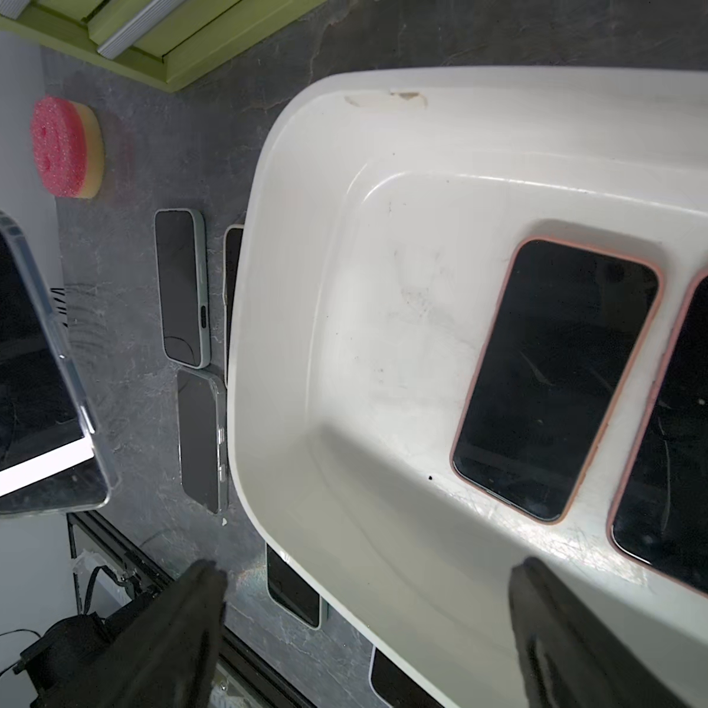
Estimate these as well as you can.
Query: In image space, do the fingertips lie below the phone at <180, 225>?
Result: yes
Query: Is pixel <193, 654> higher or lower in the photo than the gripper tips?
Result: lower
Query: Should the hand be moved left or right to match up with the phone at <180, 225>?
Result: left
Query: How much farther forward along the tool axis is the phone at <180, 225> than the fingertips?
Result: 34.0 centimetres
